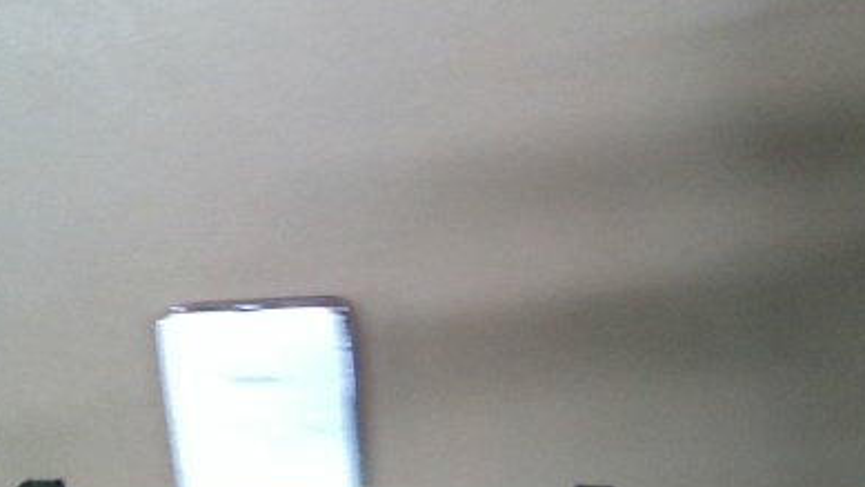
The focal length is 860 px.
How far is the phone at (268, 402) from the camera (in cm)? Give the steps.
True size ≈ 8.0 cm
Opposite edges: (167, 407), (355, 398)
Apparent size = sqrt((355 - 167)^2 + (407 - 398)^2) = 188 px
Depth = focal length * true size / apparent size = 860 * 8.0 / 188 = 36.6 cm
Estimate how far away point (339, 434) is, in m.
0.361
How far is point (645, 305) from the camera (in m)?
0.349
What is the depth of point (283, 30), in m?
0.335
